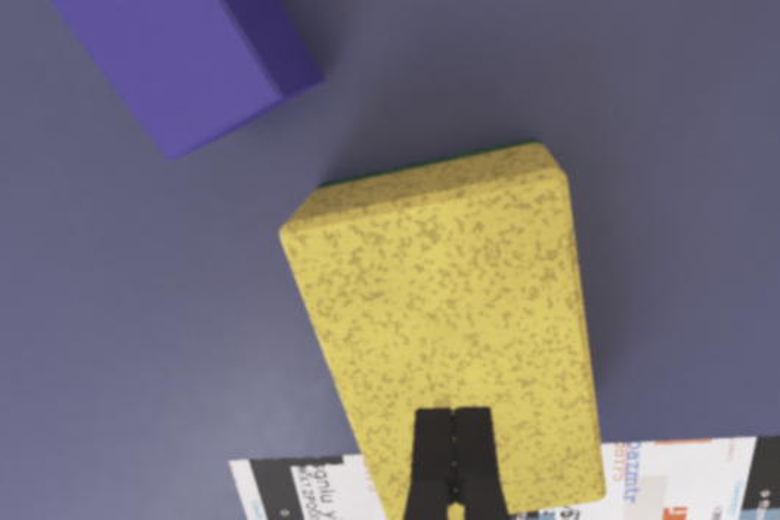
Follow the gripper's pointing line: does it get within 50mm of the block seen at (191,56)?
No
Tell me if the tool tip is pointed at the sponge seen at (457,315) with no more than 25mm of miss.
Yes
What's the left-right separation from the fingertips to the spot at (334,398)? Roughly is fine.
Left: 42mm
